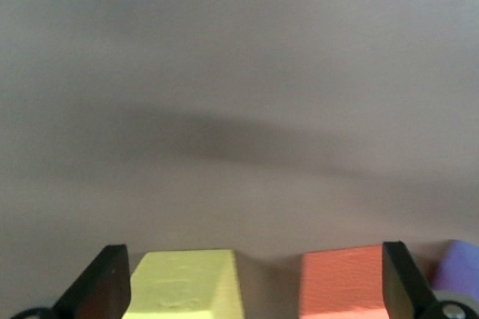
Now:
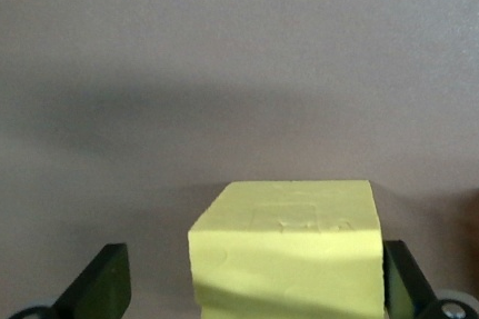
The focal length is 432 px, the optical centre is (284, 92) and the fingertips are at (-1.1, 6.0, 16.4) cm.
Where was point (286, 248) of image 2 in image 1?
out of view
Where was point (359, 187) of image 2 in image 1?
[220, 261]
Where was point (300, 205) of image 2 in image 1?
[178, 281]
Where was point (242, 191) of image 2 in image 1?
[150, 266]
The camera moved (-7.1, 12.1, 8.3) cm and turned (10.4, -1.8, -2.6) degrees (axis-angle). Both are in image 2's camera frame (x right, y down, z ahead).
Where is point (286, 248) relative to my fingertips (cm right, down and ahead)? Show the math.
Same point in image 1: out of view, so can't triangulate
Estimated depth ≈ 13.7 cm
Right of the camera = (x - centre x) · depth / focal length = (286 - 284) · 13.7 / 432 = 0.1 cm
Down from the camera = (y - centre y) · depth / focal length = (248 - 92) · 13.7 / 432 = 4.9 cm
From the fingertips = (right, down, depth) - fingertips = (0.1, 4.9, 13.7) - (-1.1, 6.0, 16.4) = (1.2, -1.1, -2.7) cm
If I closed now, would that point be between the fingertips? maybe
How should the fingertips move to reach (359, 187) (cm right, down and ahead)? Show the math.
Same point in image 1: (220, 261)
Lens distortion: small
Corrected for the turn = (220, 261) rotated by (-10.4, 1.8, 2.6) degrees = (218, 355)
Disparity in y = 355 - 187 = 168 px
Pixels from centre = 355 - 92 = 263 px
Depth = (focal length · move down - pixels from centre · move ahead) / disparity = (432 · 12.1 - 263 · 8.3) / 168 = (5227.2 - 2182.9) / 168 = 3044.3 / 168 = 18.1 cm
Right of the camera = (x - centre x) · depth / focal length = (359 - 284) · 18.1 / 432 = 3.1 cm
Down from the camera = (y - centre y) · depth / focal length = (187 - 92) · 18.1 / 432 = 4.0 cm
From the fingertips = (right, down, depth) - fingertips = (3.1, 4.0, 18.1) - (-1.1, 6.0, 16.4) = (4.2, -2.0, 1.7) cm
If I closed now, would that point be between the fingertips? no
